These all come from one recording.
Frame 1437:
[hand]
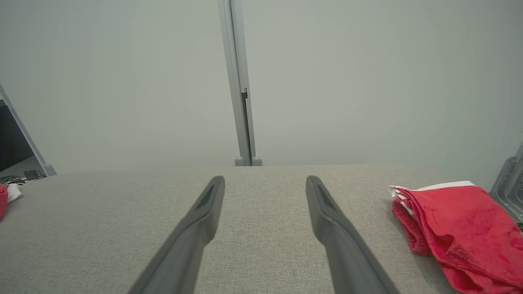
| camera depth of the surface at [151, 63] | 69.0 centimeters |
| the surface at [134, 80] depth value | 72.3 centimeters |
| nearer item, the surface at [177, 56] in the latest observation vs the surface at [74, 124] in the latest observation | The surface at [177, 56] in the latest observation |
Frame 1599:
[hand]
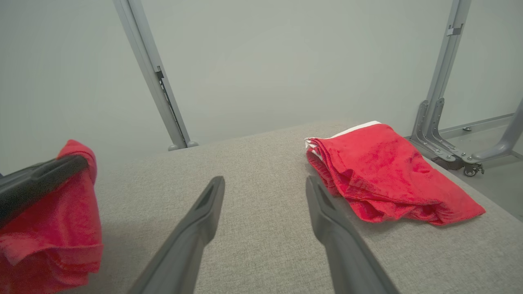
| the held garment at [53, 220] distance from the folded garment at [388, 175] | 29.6 centimeters |
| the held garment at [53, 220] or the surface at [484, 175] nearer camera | The held garment at [53, 220] |
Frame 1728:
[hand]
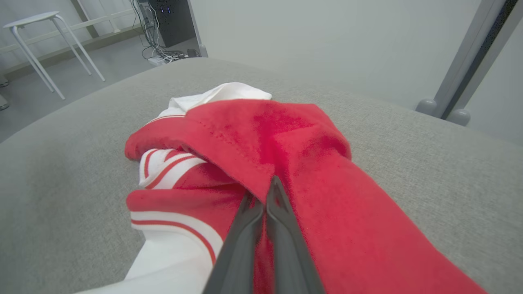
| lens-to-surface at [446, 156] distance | 18.2 centimeters |
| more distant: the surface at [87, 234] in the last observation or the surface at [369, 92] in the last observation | The surface at [369, 92] in the last observation |
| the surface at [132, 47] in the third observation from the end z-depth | 66.9 centimeters |
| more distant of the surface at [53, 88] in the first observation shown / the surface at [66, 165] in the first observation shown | The surface at [66, 165] in the first observation shown |
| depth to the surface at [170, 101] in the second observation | 67.4 centimeters |
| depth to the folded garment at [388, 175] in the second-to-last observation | 22.5 centimeters |
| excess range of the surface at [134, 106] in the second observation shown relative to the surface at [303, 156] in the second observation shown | 32.7 centimeters |
